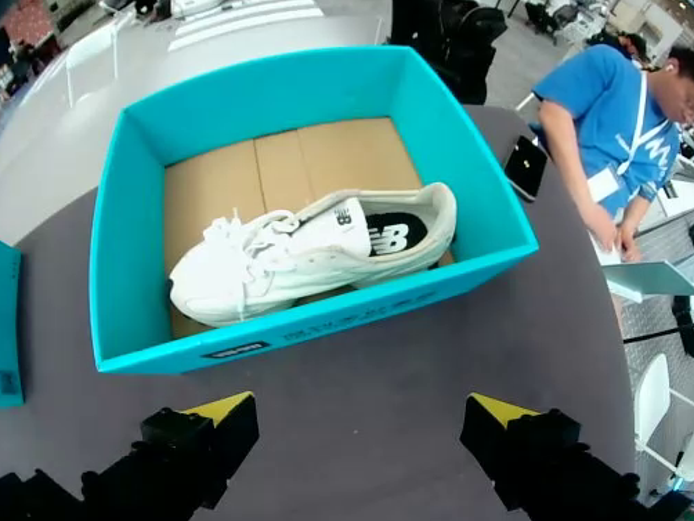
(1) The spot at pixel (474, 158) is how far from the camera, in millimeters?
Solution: 260 millimeters from the camera.
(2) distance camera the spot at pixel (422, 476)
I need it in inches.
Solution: Approximately 10 inches.
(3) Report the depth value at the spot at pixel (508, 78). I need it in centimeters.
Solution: 185 centimeters from the camera.
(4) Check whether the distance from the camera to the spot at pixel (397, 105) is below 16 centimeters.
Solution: No.
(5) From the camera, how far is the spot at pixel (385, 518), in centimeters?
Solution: Roughly 23 centimeters.
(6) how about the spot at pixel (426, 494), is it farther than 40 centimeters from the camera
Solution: No.
